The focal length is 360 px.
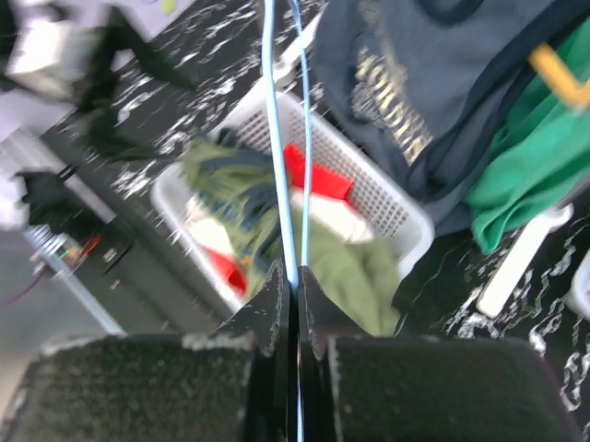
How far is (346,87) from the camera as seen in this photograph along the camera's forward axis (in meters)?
0.611

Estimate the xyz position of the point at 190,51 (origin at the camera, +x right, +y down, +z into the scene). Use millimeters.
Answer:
(-231, -372, 765)

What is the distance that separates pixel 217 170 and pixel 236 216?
2.60 inches

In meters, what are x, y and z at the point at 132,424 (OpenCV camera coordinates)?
(-0.014, 0.016, 0.029)

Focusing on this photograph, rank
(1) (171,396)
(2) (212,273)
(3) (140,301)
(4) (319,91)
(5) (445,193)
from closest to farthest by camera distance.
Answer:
(1) (171,396)
(5) (445,193)
(2) (212,273)
(3) (140,301)
(4) (319,91)

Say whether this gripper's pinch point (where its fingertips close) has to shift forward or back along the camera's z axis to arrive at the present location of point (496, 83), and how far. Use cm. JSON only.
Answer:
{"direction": "forward", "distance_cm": 14.8}

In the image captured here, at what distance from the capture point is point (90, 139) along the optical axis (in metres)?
0.349

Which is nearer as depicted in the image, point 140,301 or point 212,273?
point 212,273

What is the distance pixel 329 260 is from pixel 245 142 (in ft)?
0.869

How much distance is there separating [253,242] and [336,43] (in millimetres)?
341

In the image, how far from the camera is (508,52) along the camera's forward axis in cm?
26.6

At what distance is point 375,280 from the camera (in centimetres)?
44.7

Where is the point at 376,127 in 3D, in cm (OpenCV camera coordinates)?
(12.5, -15.7, 58.1)

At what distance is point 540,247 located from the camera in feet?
1.768

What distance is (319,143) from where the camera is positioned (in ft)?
1.845

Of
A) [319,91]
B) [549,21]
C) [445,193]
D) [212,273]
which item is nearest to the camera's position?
[549,21]

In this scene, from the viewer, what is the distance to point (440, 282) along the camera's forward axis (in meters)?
0.543

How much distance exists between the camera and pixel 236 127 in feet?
1.867

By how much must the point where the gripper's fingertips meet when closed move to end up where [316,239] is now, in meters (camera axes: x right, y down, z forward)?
(0.025, 0.000, 0.321)

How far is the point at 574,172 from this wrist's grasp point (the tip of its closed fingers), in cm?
22.5

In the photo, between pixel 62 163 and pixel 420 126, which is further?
pixel 62 163

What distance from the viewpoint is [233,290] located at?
18.59 inches

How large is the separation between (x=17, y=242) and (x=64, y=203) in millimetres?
218

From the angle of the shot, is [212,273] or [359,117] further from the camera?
[359,117]

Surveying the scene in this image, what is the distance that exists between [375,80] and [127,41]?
1.175ft

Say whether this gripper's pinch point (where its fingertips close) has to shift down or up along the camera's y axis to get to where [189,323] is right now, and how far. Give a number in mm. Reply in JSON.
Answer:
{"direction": "down", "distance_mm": 137}

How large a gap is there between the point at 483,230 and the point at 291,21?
59.3 centimetres
